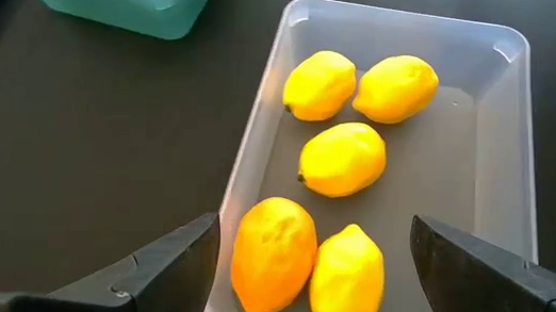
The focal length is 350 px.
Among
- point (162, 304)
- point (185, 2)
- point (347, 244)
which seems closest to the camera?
point (162, 304)

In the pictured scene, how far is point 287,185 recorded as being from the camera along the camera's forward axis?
281mm

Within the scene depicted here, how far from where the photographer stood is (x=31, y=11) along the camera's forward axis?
0.382m

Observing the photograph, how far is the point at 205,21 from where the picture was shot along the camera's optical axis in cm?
36.4

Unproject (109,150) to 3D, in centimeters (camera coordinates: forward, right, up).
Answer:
(30.3, -14.7, 0.4)

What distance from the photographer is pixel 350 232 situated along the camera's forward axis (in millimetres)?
222

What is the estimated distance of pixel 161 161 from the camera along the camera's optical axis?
0.971 ft

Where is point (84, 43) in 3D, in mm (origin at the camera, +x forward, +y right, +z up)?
(359, -198, 115)

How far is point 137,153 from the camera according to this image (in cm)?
30.0

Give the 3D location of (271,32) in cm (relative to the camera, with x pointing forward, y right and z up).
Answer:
(35.3, -0.7, 12.4)

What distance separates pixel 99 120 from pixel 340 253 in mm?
245

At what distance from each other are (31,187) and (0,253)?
0.055 meters

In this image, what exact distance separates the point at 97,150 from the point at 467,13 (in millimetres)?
381

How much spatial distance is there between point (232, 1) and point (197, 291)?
35.1 centimetres

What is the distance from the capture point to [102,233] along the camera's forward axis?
27.0 cm

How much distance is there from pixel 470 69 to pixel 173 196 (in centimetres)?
27.3

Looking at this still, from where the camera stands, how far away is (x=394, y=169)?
282 millimetres

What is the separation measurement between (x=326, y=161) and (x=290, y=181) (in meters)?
0.051

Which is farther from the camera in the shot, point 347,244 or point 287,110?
point 287,110

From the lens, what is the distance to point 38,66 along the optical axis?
1.143ft

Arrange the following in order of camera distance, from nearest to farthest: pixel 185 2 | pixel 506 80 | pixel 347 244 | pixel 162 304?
pixel 162 304
pixel 347 244
pixel 506 80
pixel 185 2

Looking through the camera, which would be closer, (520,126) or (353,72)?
(520,126)

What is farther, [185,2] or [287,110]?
[185,2]
